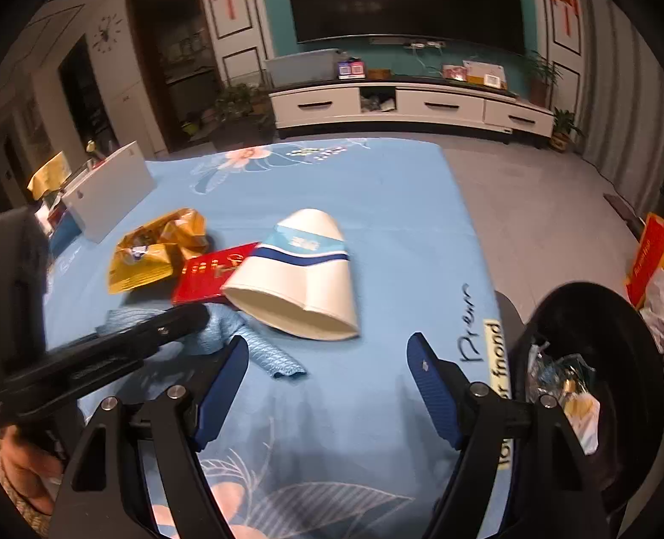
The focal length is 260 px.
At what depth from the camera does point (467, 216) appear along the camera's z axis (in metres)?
0.253

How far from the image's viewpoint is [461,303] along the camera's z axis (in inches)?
7.23

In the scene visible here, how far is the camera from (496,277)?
0.699 m

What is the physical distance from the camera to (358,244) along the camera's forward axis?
0.796 ft

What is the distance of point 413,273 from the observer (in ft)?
0.689

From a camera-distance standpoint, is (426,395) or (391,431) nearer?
(426,395)

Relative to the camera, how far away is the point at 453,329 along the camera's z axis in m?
0.171

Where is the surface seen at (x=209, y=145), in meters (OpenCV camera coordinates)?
(-1.153, -1.175, 2.078)

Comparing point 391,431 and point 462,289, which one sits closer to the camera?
point 391,431

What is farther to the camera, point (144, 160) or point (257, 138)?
point (257, 138)

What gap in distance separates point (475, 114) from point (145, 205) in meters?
1.842

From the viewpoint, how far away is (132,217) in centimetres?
38.2

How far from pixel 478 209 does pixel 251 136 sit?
56.08 inches

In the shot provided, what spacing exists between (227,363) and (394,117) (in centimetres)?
179.1

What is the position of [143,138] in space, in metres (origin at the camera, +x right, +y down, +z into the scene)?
(-2.074, -1.448, 2.051)

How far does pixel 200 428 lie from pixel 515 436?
3.98 inches

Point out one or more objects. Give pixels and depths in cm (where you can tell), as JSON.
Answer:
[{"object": "white box", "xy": [108, 194]}, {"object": "black trash bin", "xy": [601, 376]}, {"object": "cloth", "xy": [266, 355], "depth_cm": 16.4}, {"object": "white paper cup", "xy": [300, 279], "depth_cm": 16.4}]

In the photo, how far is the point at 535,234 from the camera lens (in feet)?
2.622
